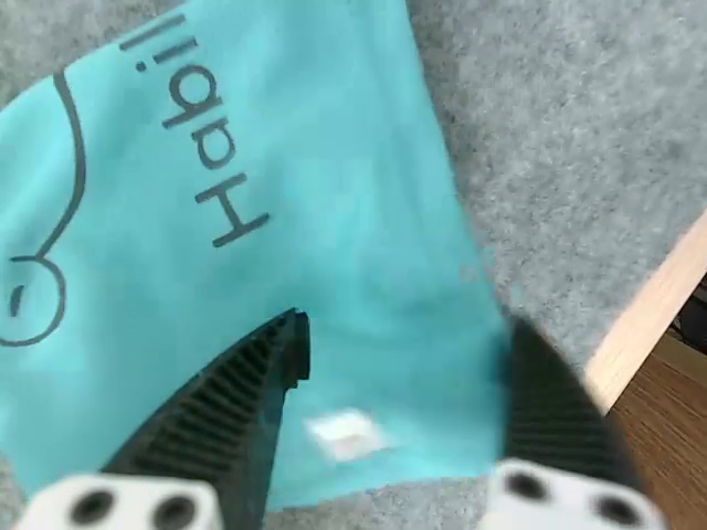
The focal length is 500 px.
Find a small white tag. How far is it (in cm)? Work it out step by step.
Location: (341, 433)
Endpoints: (318, 444), (379, 424)
Span in the image = √((379 − 318)² + (444 − 424)²) = 64 px
Physical span ≈ 2.1 cm
Depth = focal length × physical span ÷ span in the image = 500 × 2.1 ÷ 64 = 16.4 cm
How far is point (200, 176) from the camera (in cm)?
14.0
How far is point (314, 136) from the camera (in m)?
0.145
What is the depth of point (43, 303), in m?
0.141
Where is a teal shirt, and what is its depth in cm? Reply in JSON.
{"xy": [277, 221], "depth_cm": 14.3}
